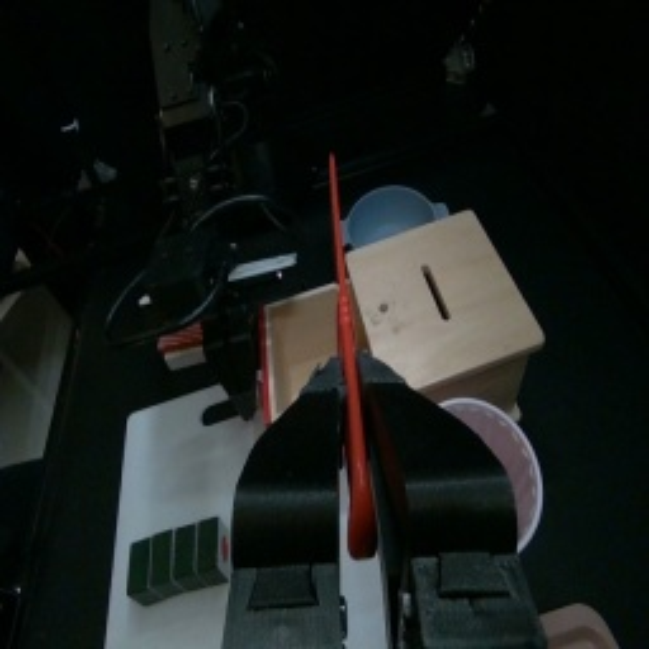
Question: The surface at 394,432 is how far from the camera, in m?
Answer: 0.088 meters

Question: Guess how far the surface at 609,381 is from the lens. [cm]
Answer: 45.0 centimeters

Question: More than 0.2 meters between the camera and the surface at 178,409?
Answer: Yes

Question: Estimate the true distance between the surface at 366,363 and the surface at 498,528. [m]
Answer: 0.060 meters

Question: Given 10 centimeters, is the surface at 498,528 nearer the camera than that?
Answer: Yes

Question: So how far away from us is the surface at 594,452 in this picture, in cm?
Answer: 41.4 centimeters

